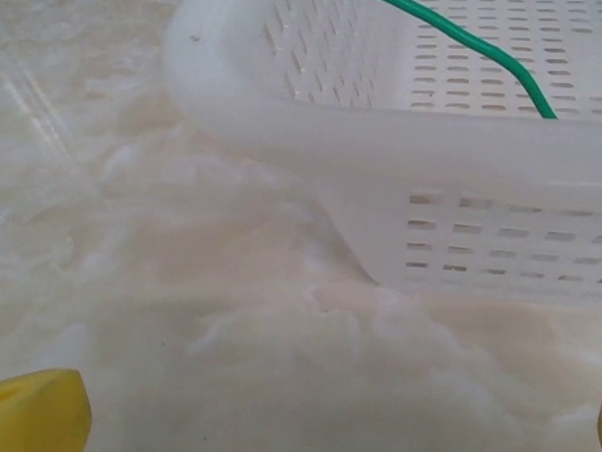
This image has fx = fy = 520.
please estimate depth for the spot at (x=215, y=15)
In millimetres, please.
116
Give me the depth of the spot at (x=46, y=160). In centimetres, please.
24.8
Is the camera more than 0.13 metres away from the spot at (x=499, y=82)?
yes
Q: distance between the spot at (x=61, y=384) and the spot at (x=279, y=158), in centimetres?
5.4
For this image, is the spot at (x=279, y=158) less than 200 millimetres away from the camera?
yes
